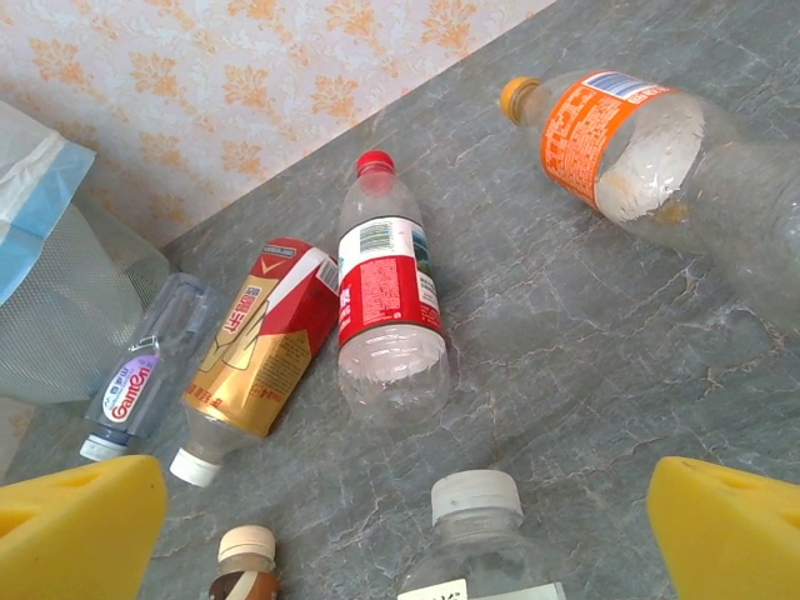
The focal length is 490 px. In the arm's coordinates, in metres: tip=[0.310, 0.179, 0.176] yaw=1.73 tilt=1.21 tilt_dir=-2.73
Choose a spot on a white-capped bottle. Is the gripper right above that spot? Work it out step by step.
White-capped bottle: at (475, 500)
Going straight down, the gripper lands at: (627, 586)
Gap right in the picture ≈ -0.045 m
Gap up in the picture ≈ 0.030 m
Picture right, in the arm's axes = (cos(yaw), sin(yaw)) = (cos(1.73), sin(1.73)) = (-0.159, 0.987)
Picture up, in the arm's axes = (-sin(yaw), cos(yaw)) = (-0.987, -0.159)
Move = gap right × picture right + gap up × picture up = -0.045 × (-0.159, 0.987) + 0.030 × (-0.987, -0.159) = (-0.022, -0.049) m
New position = tip + move = (0.310, 0.179) + (-0.022, -0.049) = (0.288, 0.130) m
Distance to move = √((-0.022)² + (-0.049)²) = 0.054 m
Lined up (within 0.02 m)? 0.054 ≥ 0.02, so no
